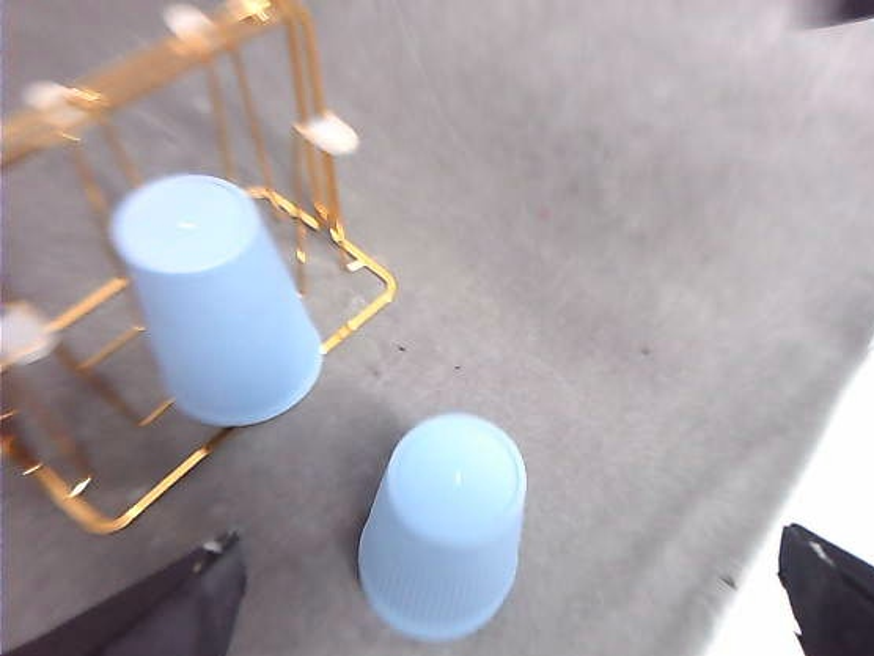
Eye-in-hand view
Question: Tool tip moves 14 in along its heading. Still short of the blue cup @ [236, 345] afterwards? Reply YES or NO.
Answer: NO

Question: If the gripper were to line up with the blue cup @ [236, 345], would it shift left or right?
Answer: Left

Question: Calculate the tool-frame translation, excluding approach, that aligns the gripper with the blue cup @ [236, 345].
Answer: Left 5.2 in, down 1.3 in

